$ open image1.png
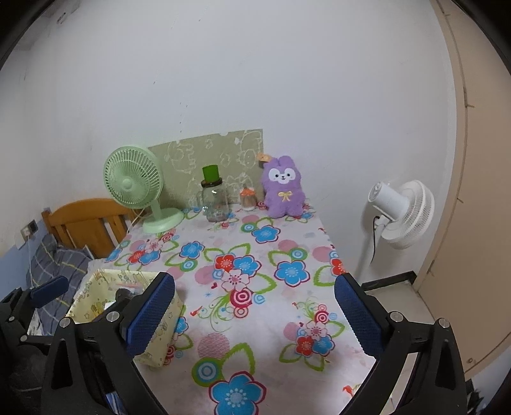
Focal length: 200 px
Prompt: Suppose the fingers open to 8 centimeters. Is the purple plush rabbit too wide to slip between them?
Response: Yep

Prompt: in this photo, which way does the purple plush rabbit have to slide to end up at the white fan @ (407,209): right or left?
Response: Right

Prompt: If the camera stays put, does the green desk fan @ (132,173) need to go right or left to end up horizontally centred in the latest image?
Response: Right

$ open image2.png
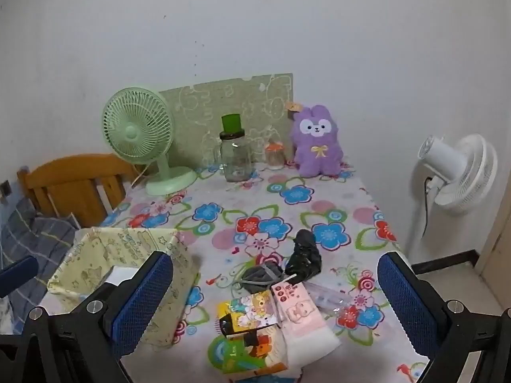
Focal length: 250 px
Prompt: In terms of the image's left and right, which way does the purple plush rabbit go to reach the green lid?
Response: Left

